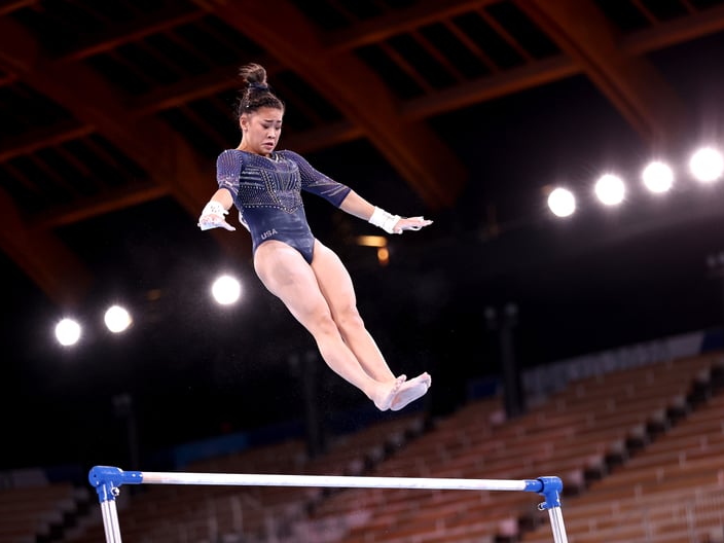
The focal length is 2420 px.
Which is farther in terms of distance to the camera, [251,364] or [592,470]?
[592,470]

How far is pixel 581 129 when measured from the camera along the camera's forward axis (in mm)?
36489

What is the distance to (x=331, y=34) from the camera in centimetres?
3435

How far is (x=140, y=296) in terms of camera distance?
24148 millimetres

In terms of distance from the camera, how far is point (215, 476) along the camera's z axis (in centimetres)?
992

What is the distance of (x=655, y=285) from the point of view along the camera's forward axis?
139 ft

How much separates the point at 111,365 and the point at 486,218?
27.7ft

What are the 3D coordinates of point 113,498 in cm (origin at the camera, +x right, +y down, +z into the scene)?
(-101, 93, 989)

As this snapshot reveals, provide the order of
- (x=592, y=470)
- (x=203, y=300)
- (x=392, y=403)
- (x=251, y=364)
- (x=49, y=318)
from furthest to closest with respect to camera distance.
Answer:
(x=49, y=318), (x=592, y=470), (x=203, y=300), (x=251, y=364), (x=392, y=403)

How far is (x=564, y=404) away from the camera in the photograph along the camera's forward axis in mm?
37771

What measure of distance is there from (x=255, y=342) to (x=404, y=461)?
19.5m

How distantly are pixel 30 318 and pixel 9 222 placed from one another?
6.95ft

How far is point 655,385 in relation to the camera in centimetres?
3614

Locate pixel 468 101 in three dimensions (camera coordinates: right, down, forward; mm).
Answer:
(1576, -2520, 35870)

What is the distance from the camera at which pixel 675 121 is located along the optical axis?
3436 centimetres

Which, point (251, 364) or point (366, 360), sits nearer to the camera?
point (366, 360)

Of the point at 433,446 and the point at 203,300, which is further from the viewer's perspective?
the point at 433,446

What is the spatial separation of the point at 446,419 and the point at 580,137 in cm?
701

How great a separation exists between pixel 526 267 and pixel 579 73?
3.04 m

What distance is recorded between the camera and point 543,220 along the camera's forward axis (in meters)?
35.6

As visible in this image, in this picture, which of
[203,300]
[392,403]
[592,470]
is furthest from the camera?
[592,470]

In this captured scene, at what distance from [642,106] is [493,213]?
3.35 meters

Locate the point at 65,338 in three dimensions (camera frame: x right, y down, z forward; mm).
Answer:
(-2224, 505, 18164)
